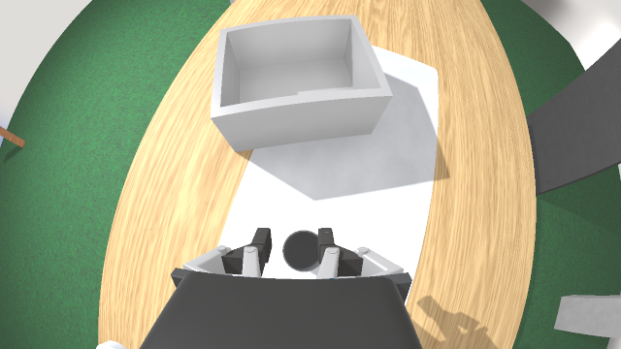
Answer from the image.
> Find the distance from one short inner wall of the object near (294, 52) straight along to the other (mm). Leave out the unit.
137
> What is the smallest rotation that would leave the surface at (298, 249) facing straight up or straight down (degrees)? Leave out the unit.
0
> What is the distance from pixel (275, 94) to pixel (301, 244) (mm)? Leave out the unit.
169
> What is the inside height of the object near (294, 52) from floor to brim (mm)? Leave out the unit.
66
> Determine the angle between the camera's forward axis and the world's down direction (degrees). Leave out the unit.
17
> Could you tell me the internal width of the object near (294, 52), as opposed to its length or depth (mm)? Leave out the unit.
104
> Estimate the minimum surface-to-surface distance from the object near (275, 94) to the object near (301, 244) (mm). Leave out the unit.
95
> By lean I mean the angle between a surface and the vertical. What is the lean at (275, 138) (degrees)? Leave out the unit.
0
